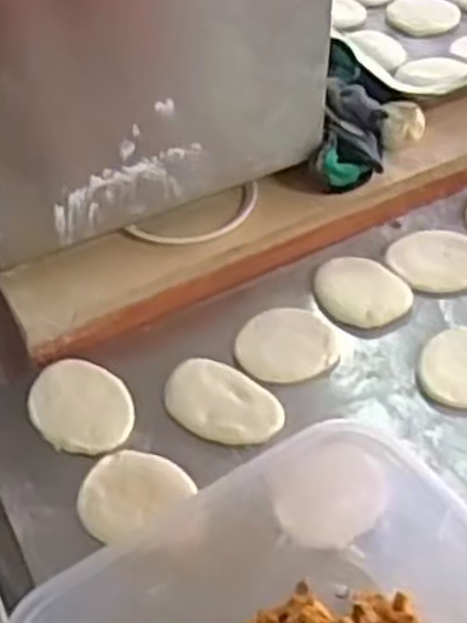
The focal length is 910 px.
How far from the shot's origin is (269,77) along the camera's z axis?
2.469ft

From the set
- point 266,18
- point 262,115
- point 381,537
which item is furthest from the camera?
point 262,115

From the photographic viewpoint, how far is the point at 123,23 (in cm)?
66.4

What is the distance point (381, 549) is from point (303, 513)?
2.23 inches

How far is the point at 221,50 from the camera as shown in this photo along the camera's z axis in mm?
704

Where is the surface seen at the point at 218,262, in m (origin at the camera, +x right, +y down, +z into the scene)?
(-0.014, -0.045, 0.821)

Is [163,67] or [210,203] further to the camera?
[210,203]

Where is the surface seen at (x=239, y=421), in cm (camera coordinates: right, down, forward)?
(0.4, 8.6, 73.4)

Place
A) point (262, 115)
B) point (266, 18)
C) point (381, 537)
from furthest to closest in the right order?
point (262, 115), point (266, 18), point (381, 537)

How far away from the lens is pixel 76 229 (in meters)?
0.76

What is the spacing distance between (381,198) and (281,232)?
4.15 inches

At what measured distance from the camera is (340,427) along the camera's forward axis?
0.60m

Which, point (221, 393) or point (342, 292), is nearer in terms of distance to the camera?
point (221, 393)

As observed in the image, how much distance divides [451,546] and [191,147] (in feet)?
1.22

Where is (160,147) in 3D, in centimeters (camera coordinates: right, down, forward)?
(-6.0, -13.8, 75.0)

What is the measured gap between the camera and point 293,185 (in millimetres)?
854

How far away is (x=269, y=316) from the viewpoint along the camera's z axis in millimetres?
805

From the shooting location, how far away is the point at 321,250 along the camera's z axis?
867 mm

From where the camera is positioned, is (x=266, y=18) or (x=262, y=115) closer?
(x=266, y=18)

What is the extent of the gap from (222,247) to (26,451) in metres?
0.25

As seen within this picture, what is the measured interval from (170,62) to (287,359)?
0.870 feet

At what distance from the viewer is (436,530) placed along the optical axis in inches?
23.17

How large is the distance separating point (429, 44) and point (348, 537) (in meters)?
0.59
